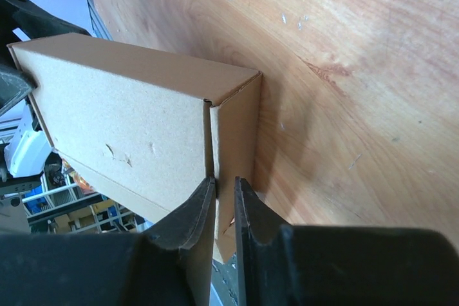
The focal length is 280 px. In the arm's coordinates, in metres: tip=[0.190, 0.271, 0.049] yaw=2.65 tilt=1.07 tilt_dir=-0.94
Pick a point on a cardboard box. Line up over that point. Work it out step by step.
Cardboard box: pixel (147, 112)
Going straight down, the gripper lands at: (276, 161)
Gap right in the image: about -0.035 m
Gap up in the image: about 0.034 m
Image right, in the arm's axes = (cos(yaw), sin(yaw)) = (cos(2.65), sin(2.65)) = (-0.882, 0.472)
Image up, in the arm's axes = (-sin(yaw), cos(yaw)) = (-0.472, -0.882)
Move = gap right * image right + gap up * image up = -0.035 * (-0.882, 0.472) + 0.034 * (-0.472, -0.882) = (0.015, -0.047) m
Goal = tip + move = (0.190, 0.271) + (0.015, -0.047) = (0.205, 0.224) m
Distance to move = sqrt(0.015^2 + (-0.047)^2) = 0.049 m
Lined up before moving (within 0.02 m)? 0.049 >= 0.02, so no
